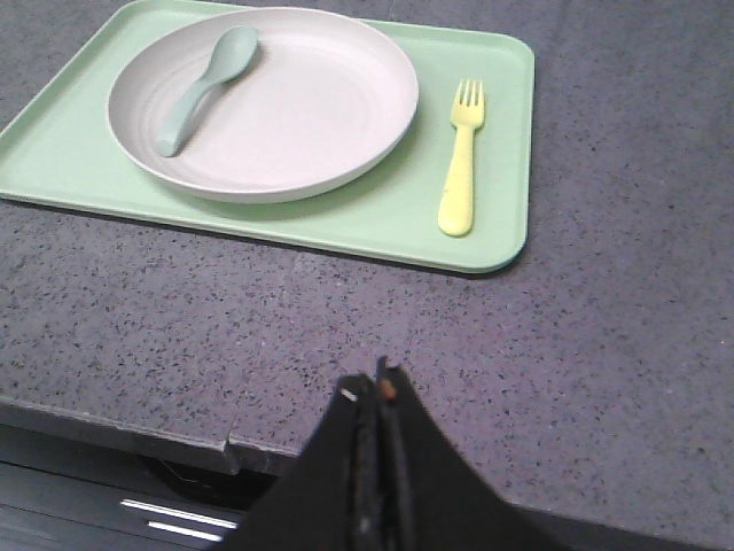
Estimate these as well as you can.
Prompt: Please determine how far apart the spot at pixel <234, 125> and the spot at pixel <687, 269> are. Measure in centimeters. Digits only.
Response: 32.6

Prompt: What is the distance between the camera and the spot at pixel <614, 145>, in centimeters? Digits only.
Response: 42.5

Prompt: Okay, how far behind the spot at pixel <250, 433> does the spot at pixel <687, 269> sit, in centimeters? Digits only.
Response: 6.5

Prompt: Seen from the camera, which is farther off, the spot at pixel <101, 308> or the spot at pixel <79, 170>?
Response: spot at pixel <79, 170>

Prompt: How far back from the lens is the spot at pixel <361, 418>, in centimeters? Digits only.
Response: 9.3

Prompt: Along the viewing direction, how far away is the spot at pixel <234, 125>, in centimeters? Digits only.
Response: 43.0

